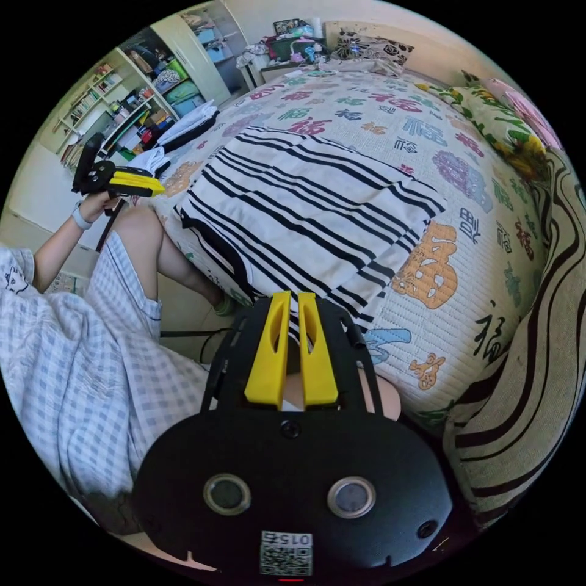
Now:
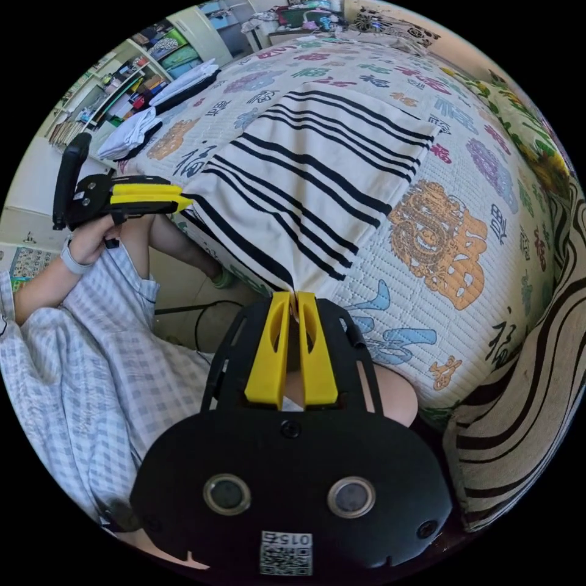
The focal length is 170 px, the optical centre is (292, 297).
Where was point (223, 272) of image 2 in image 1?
[225, 299]
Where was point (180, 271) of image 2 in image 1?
[187, 301]
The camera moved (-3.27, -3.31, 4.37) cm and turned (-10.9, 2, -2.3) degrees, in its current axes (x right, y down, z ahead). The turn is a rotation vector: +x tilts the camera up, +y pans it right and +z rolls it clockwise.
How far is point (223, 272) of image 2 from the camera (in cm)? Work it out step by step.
Same point in image 1: (225, 299)
Lens distortion: small
Without the rotation = (225, 299) rotated by (10.9, -2, 2.3) degrees = (217, 263)
Disparity in y = 263 - 272 = -9 px, too small to triangulate
Depth by eye ≈ 72.1 cm
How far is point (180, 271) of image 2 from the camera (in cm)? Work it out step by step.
Same point in image 1: (187, 301)
Lens distortion: too large to triangulate
Depth by eye ≈ 89.2 cm
